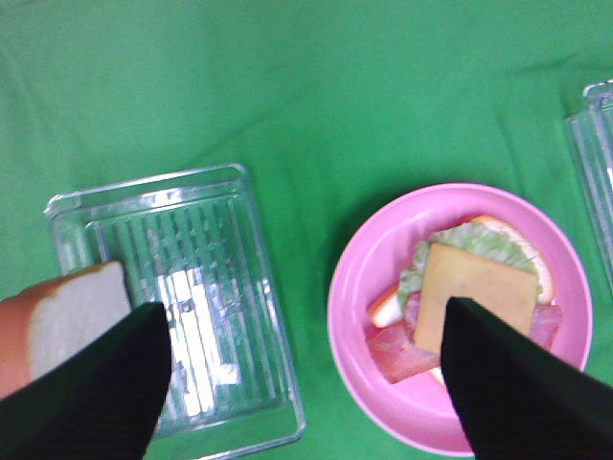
[INFO] the green cloth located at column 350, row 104 side relative to gripper (left/right): Right.
[INFO] the plate located at column 414, row 409 horizontal side vs hand: Right.
[INFO] the tray located at column 182, row 230 separation from fingertips: 10.4 inches.
